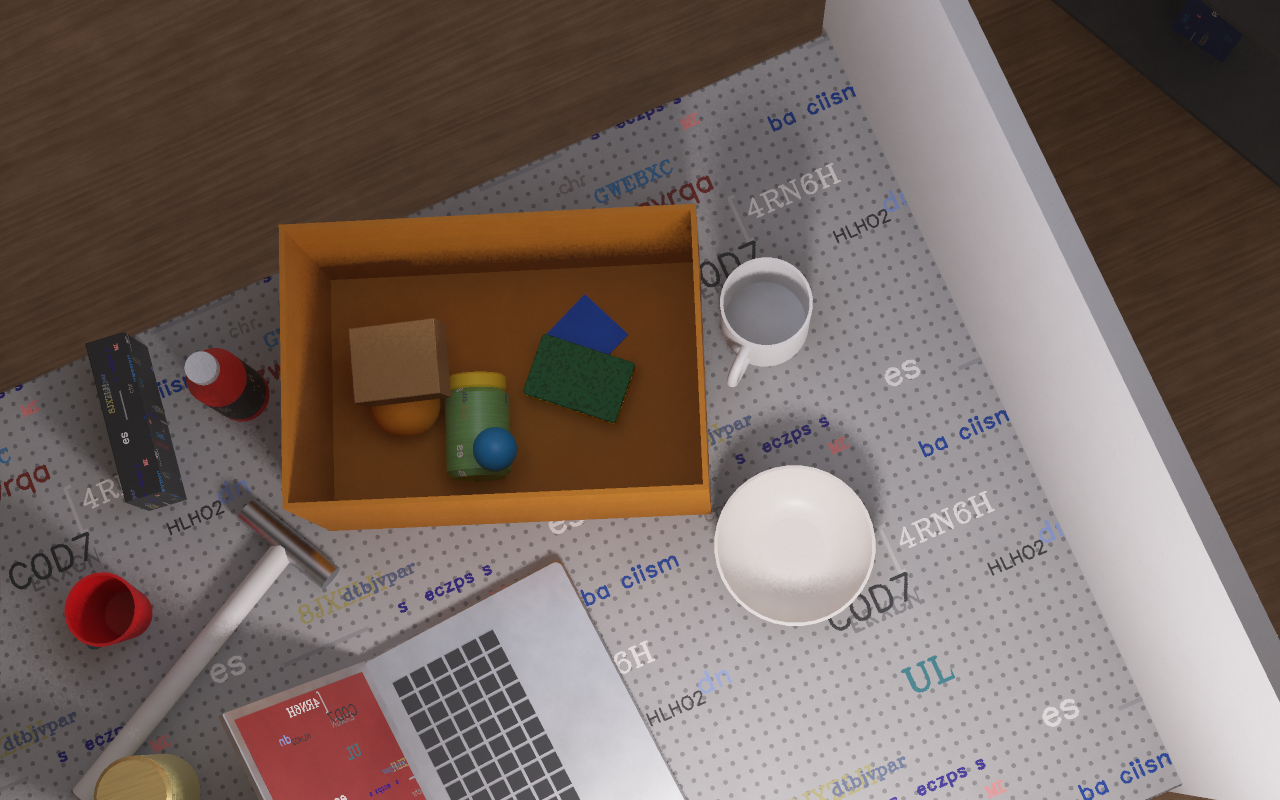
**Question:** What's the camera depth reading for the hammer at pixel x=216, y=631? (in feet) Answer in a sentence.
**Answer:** Relative to the camera, the hammer at pixel x=216, y=631 sits at a depth of 6.6 feet.

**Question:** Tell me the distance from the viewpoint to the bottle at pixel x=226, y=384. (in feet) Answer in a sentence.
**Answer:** The bottle at pixel x=226, y=384 is at a depth of 6.3 feet.

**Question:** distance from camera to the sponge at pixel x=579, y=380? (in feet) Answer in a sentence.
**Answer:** The depth at the sponge at pixel x=579, y=380 is 6.6 feet.

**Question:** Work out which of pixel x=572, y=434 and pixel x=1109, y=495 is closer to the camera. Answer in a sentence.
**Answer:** When pixel x=572, y=434 and pixel x=1109, y=495 are compared by distance to the camera, the closer is pixel x=1109, y=495.

